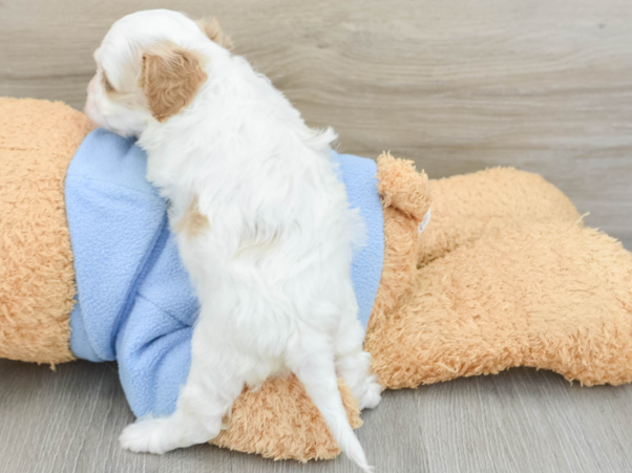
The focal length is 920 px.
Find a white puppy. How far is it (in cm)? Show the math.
Location: (239, 223)
Edges: (161, 9), (365, 469)
Apparent size = √((365 − 161)² + (469 − 9)²) = 503 px
True size ≈ 29.3 cm
Distance = focal length × true size ÷ apparent size = 920 × 29.3 ÷ 503 = 53.6 cm
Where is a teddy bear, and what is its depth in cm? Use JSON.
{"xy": [416, 305], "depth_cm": 61.8}
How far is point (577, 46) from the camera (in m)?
0.692
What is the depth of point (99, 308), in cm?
56.4
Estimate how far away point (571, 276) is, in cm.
60.6
